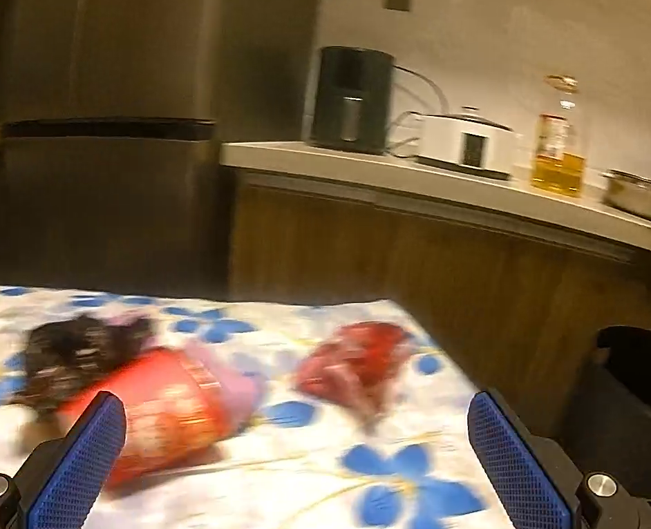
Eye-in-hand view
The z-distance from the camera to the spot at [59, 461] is 7.0 cm.
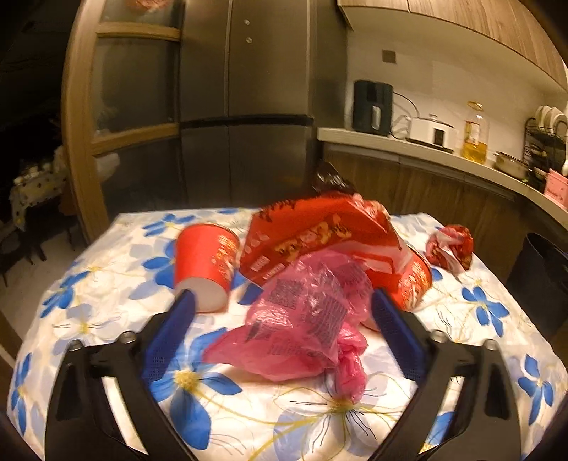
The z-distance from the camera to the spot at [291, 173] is 82.7 cm.
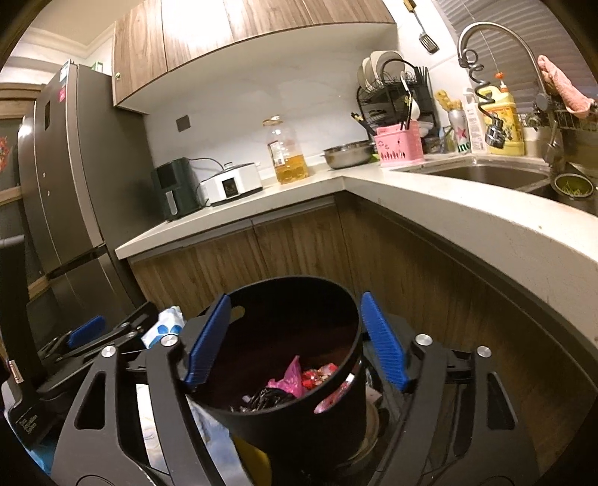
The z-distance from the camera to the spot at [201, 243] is 78.8 cm.
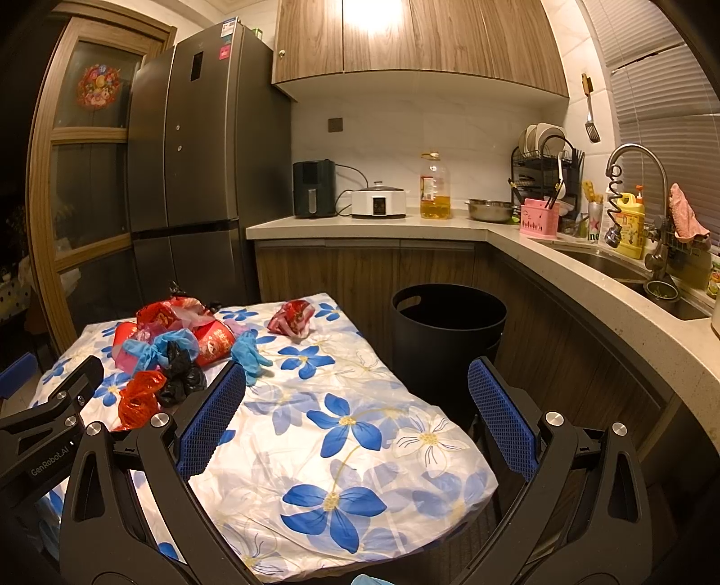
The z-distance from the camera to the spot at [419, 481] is 23.8 cm.
